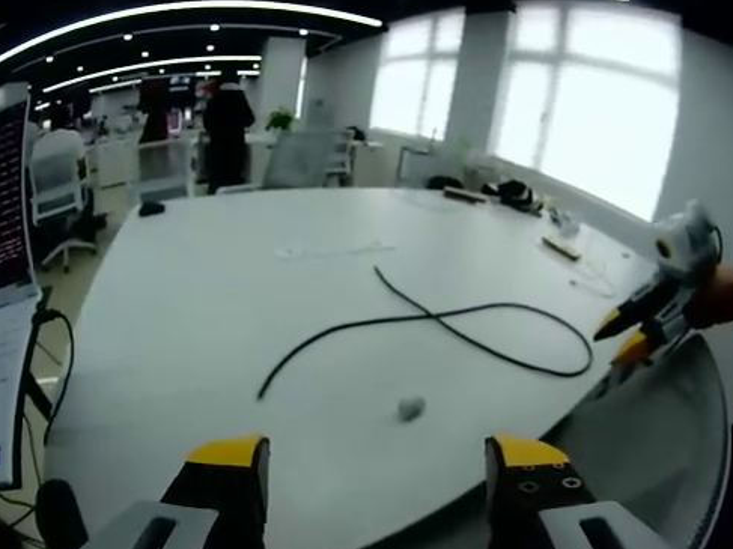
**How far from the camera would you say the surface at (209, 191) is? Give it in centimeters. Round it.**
258 cm.

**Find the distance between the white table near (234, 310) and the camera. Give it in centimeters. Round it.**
50 cm.

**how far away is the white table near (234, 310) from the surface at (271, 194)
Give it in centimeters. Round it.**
75 cm.

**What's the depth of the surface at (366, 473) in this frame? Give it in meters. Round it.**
0.29 m.

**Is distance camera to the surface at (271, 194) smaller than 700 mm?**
No.

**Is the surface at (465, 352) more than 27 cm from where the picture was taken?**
Yes.

